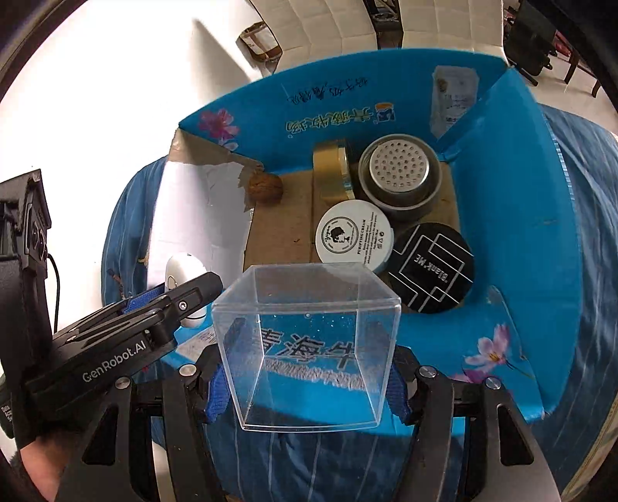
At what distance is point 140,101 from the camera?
0.453 m

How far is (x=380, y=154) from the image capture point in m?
0.169

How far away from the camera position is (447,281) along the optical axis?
0.168 metres

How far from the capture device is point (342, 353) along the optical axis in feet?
0.531

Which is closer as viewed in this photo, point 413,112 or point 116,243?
point 413,112

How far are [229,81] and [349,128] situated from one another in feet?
3.162

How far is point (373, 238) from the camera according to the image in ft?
0.626

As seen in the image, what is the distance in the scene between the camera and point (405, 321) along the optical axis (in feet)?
0.649

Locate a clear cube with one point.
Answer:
[309, 347]

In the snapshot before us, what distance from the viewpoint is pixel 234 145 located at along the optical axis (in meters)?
0.238

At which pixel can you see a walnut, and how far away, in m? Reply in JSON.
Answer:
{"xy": [264, 186], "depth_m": 0.247}

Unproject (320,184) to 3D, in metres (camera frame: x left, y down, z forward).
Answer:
(-0.012, -0.066, 0.195)

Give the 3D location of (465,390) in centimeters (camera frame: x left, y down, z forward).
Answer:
(-5.9, 4.7, 6.4)

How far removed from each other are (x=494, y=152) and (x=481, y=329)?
143 millimetres

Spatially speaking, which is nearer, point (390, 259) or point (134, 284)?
point (390, 259)

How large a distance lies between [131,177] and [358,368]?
0.688 meters

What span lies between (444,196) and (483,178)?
0.050 meters

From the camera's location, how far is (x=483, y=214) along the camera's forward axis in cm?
15.8
